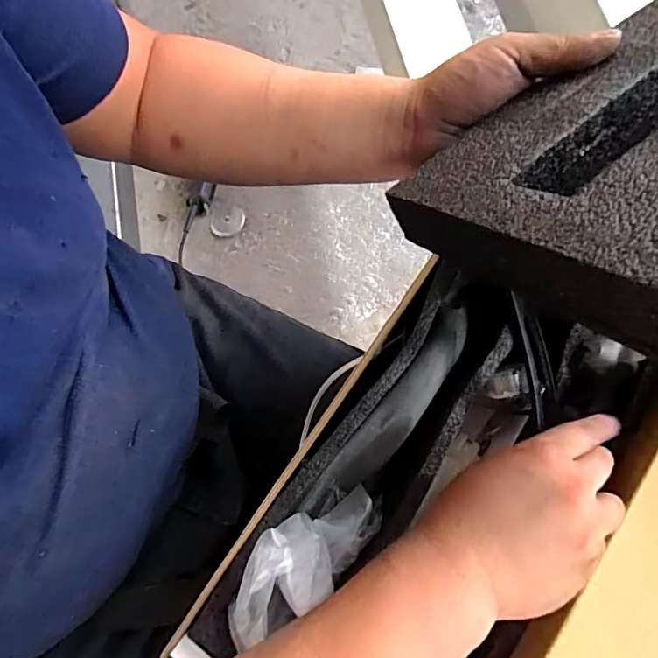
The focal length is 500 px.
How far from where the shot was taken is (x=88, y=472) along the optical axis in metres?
0.310

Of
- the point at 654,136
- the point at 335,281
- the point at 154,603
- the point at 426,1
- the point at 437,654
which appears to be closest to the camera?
the point at 654,136

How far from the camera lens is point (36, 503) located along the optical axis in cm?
28.7

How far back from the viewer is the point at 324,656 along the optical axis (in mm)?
238

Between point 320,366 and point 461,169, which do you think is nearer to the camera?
point 461,169

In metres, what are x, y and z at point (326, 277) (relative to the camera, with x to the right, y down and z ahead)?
(-0.005, -0.107, 1.044)

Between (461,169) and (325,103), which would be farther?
(325,103)

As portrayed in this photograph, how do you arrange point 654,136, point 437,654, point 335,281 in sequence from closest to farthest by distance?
point 654,136 < point 437,654 < point 335,281

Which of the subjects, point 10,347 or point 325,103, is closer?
point 10,347

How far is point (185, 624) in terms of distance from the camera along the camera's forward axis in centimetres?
31.0

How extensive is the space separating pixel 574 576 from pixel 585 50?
0.957ft

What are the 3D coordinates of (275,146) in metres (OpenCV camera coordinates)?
(-0.038, -0.129, 0.354)

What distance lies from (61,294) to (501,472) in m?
0.265

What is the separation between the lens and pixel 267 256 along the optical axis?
105.1 centimetres

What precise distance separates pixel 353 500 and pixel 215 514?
141 mm

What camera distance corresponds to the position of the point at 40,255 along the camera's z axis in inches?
10.13

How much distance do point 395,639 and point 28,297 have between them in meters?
0.249

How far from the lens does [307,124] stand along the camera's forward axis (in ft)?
1.127

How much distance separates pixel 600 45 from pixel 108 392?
35.8 centimetres

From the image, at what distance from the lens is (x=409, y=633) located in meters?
0.245

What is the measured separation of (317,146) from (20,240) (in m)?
0.195

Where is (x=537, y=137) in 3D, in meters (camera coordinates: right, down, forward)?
(0.107, -0.098, 0.256)

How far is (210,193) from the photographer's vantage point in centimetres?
107.9
